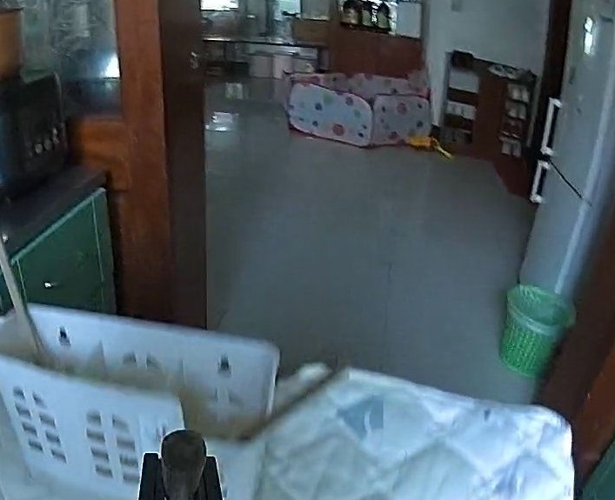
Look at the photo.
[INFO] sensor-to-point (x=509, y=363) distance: 1.88 metres
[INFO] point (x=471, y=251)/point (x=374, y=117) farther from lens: point (x=374, y=117)
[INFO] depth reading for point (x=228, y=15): 4.84 metres
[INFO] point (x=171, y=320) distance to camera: 1.30 metres
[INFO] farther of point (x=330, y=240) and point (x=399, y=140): point (x=399, y=140)
